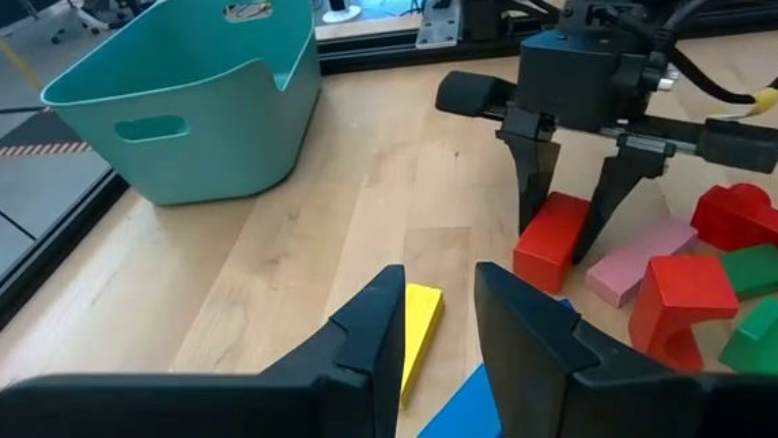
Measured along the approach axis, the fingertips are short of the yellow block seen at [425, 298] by 14.1 cm.
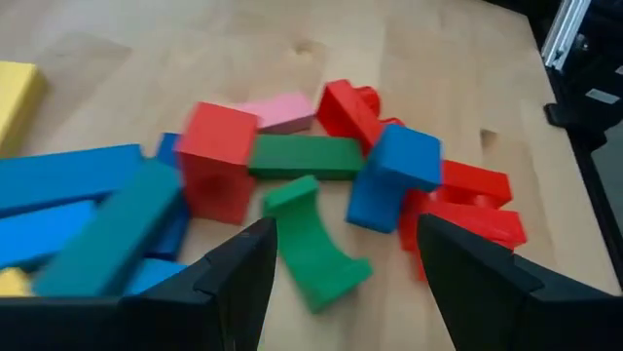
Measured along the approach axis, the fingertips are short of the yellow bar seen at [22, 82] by 9.1 cm.
